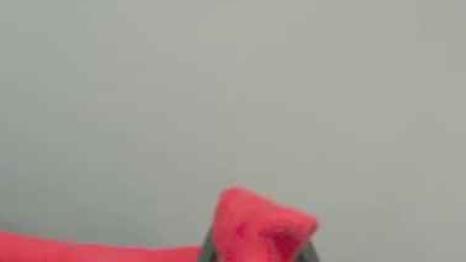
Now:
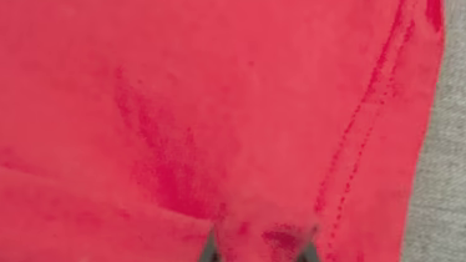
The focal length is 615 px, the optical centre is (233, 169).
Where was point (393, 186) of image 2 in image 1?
out of view
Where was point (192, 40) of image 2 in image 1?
out of view
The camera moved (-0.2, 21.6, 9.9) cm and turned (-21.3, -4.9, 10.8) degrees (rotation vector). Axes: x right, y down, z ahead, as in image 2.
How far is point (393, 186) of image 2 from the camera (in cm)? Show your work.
In image 1: out of view, so can't triangulate
Depth by eye ~ 14.2 cm
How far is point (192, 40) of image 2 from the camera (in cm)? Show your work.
In image 1: out of view, so can't triangulate
Depth by eye ~ 17.3 cm
